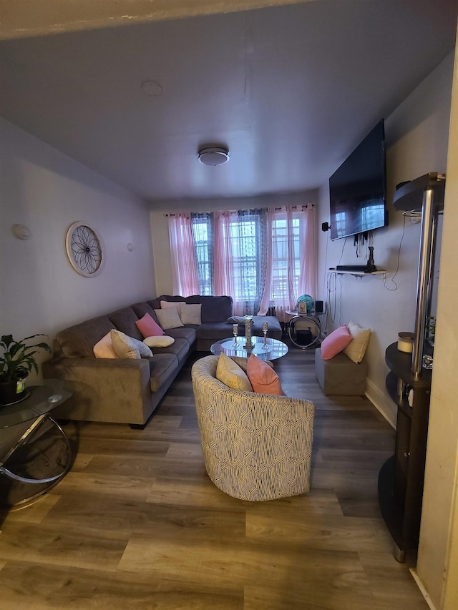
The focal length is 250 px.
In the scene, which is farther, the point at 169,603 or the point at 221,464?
the point at 221,464

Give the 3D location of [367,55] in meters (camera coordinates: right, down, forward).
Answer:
(0.79, -1.42, 1.40)

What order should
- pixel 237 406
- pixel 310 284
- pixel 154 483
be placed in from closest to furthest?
pixel 237 406 → pixel 154 483 → pixel 310 284

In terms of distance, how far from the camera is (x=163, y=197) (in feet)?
13.9

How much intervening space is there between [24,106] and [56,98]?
297 millimetres

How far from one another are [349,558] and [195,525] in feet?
2.58

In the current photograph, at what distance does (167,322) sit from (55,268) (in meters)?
1.78

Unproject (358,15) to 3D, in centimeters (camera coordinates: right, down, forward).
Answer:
(61, -137, 116)

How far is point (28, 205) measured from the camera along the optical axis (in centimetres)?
212

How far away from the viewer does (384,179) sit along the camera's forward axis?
1916 mm

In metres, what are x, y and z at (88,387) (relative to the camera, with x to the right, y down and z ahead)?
(-1.23, 0.72, 2.16)

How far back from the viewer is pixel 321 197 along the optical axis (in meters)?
4.02

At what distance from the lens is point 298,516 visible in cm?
139

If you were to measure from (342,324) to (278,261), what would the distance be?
5.51ft

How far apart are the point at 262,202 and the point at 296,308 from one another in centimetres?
201

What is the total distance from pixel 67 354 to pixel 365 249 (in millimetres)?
3093

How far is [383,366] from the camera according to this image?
88.3 inches

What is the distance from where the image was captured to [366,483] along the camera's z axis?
1581 mm

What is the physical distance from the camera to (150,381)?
2238 millimetres

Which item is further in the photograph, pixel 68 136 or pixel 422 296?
pixel 68 136

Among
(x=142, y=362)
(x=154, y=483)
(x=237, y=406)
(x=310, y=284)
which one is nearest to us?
(x=237, y=406)

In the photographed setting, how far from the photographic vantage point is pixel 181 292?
4.80 metres

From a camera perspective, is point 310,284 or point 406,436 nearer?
point 406,436
